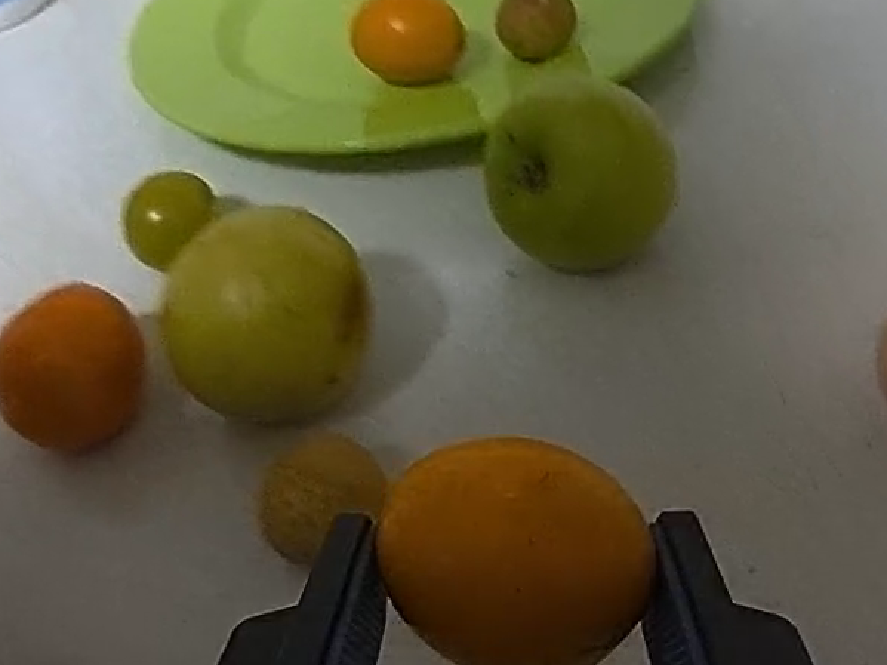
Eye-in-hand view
In actual dimensions, is the green apple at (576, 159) or the big yellow fruit at (511, 553) shorter in length? Answer in JSON.
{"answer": "big yellow fruit"}
in the frame, does the green apple sit left or right of the plate at (240, 45)? Answer in JSON.
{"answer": "right"}
The plate at (240, 45) stays put; if you carried the big yellow fruit at (511, 553) there, would you move it right or left across the image? Answer in JSON.
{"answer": "left"}
In the displayed image, does the green apple lie down or up relative to the big yellow fruit at (511, 553)? Answer in JSON.
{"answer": "up"}
For reaching the plate at (240, 45), does the big yellow fruit at (511, 553) go up or down in the picture? Answer in JSON.
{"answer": "up"}
